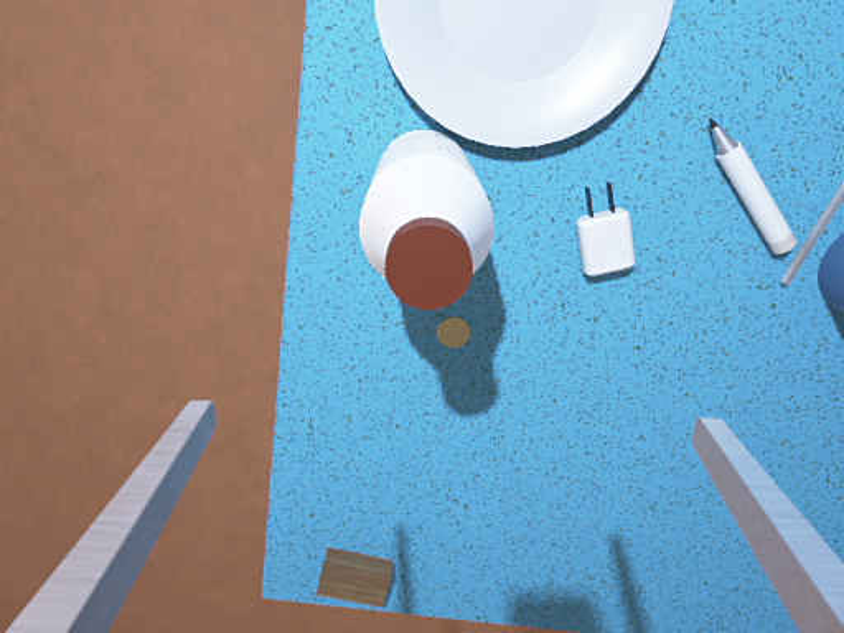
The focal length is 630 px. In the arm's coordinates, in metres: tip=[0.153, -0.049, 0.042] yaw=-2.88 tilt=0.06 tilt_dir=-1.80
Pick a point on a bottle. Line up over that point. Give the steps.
Bottle: at (427, 243)
Spot straight below the gripper: (439, 280)
Offset right in the picture ≈ -0.005 m
Offset up in the picture ≈ 0.014 m
Picture right, in the arm's axes = (cos(yaw), sin(yaw)) = (cos(-2.88), sin(-2.88)) = (-0.966, -0.259)
Picture up, in the arm's axes = (-sin(yaw), cos(yaw)) = (0.259, -0.966)
Move = offset right * picture right + offset up * picture up = -0.005 * (-0.966, -0.259) + 0.014 * (0.259, -0.966) = (0.008, -0.012) m
Goal = tip + move = (0.153, -0.049) + (0.008, -0.012) = (0.161, -0.061) m
Distance to move = sqrt(0.008^2 + (-0.012)^2) = 0.014 m
Already lined up (within 0.02 m)? 0.014 < 0.02, so yes
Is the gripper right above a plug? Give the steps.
Plug: at (605, 238)
Spot straight below the gripper: (439, 280)
Offset right in the picture ≈ 0.105 m
Offset up in the picture ≈ -0.025 m, ignoring height (the point only appears above the landing spot because of the viewpoint)
Picture right, in the arm's axes = (cos(yaw), sin(yaw)) = (cos(-2.88), sin(-2.88)) = (-0.966, -0.259)
Picture up, in the arm's axes = (-sin(yaw), cos(yaw)) = (0.259, -0.966)
Move = offset right * picture right + offset up * picture up = 0.105 * (-0.966, -0.259) + (-0.025) * (0.259, -0.966) = (-0.108, -0.003) m
Goal = tip + move = (0.153, -0.049) + (-0.108, -0.003) = (0.045, -0.052) m
Distance to move = sqrt((-0.108)^2 + (-0.003)^2) = 0.108 m
Lined up (within 0.02 m)? 0.108 >= 0.02, so no
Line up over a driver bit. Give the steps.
Driver bit: at (813, 236)
Spot straight below the gripper: (439, 280)
Offset right in the picture ≈ 0.236 m
Offset up in the picture ≈ -0.023 m, ignoring height (the point only appears above the landing spot because of the viewpoint)
Picture right, in the arm's axes = (cos(yaw), sin(yaw)) = (cos(-2.88), sin(-2.88)) = (-0.966, -0.259)
Picture up, in the arm's axes = (-sin(yaw), cos(yaw)) = (0.259, -0.966)
Move = offset right * picture right + offset up * picture up = 0.236 * (-0.966, -0.259) + (-0.023) * (0.259, -0.966) = (-0.234, -0.039) m
Goal = tip + move = (0.153, -0.049) + (-0.234, -0.039) = (-0.081, -0.088) m
Distance to move = sqrt((-0.234)^2 + (-0.039)^2) = 0.237 m
Already lined up (within 0.02 m)? 0.237 >= 0.02, so no
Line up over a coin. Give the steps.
Coin: at (454, 332)
Spot straight below the gripper: (439, 280)
Offset right in the picture ≈ 0.019 m
Offset up in the picture ≈ -0.094 m
Picture right, in the arm's axes = (cos(yaw), sin(yaw)) = (cos(-2.88), sin(-2.88)) = (-0.966, -0.259)
Picture up, in the arm's axes = (-sin(yaw), cos(yaw)) = (0.259, -0.966)
Move = offset right * picture right + offset up * picture up = 0.019 * (-0.966, -0.259) + (-0.094) * (0.259, -0.966) = (-0.043, 0.086) m
Goal = tip + move = (0.153, -0.049) + (-0.043, 0.086) = (0.110, 0.037) m
Distance to move = sqrt((-0.043)^2 + 0.086^2) = 0.096 m
Already lined up (within 0.02 m)? 0.096 >= 0.02, so no
